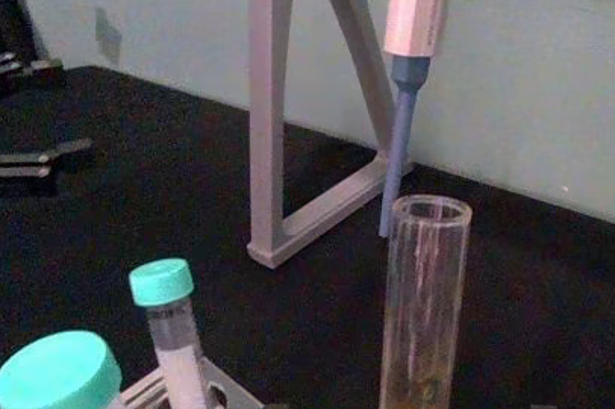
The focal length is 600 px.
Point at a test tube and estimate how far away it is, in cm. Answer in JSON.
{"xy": [432, 226], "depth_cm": 12.5}
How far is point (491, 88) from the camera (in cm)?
44.1
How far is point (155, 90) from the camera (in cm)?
72.0
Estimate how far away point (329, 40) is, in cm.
52.5
